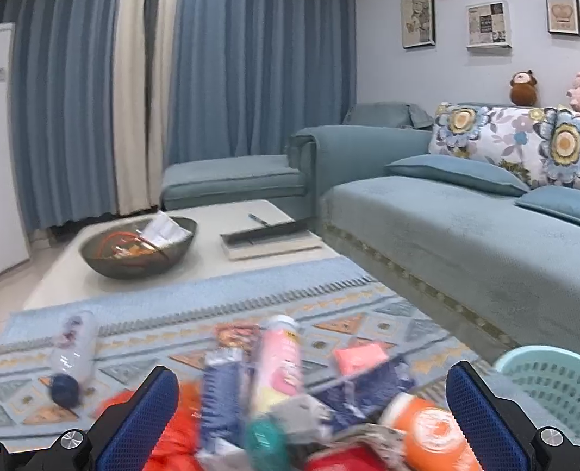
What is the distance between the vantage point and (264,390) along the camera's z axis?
27.4cm

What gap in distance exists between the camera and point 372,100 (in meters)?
2.510

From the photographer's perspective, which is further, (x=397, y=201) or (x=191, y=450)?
(x=397, y=201)

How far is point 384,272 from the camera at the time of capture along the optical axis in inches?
45.67

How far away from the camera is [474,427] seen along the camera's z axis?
0.075 meters

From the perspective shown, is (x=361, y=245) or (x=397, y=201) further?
(x=361, y=245)

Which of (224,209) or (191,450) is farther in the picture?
(224,209)

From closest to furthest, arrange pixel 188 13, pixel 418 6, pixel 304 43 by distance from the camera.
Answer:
pixel 418 6 → pixel 188 13 → pixel 304 43

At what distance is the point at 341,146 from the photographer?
1.508 m

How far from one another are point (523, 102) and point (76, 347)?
72.06 inches

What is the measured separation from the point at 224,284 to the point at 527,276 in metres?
0.648

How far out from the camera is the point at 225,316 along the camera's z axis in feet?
1.585

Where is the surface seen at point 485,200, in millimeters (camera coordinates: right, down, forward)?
(664, -138, 1010)

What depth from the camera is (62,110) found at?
1896mm

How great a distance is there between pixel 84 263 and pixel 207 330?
487 mm

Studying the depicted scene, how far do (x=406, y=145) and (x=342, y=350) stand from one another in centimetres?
146.1

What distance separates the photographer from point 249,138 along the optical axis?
253.4 centimetres

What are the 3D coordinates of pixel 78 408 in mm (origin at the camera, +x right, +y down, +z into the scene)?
(-249, 188, 290)

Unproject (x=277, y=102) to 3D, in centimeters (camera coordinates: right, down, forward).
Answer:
(-10.9, -104.3, 248.8)

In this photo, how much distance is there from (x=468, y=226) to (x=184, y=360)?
78.5 centimetres

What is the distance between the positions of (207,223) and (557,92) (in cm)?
163.8

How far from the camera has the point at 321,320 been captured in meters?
0.469

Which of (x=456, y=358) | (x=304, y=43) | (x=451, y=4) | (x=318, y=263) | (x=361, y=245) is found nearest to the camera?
(x=456, y=358)
